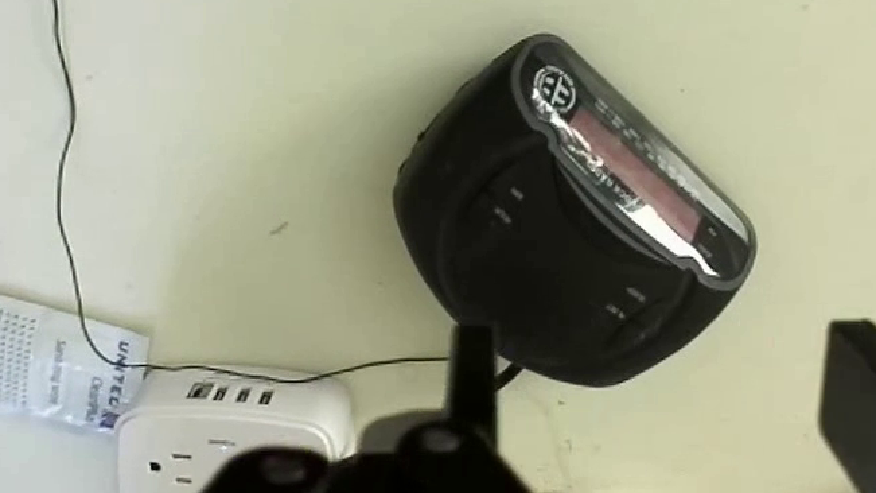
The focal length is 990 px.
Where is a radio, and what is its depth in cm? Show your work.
Location: (563, 222)
Opposite edges: (439, 112), (686, 347)
Span in the image = √((686 − 439)² + (347 − 112)²) = 341 px
Actual span ≈ 13.6 cm
Depth = focal length × actual span ÷ span in the image = 990 × 13.6 ÷ 341 = 39.5 cm
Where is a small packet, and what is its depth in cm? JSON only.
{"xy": [59, 360], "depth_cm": 45.4}
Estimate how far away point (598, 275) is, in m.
0.377
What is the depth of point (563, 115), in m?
0.367
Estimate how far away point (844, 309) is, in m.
0.437
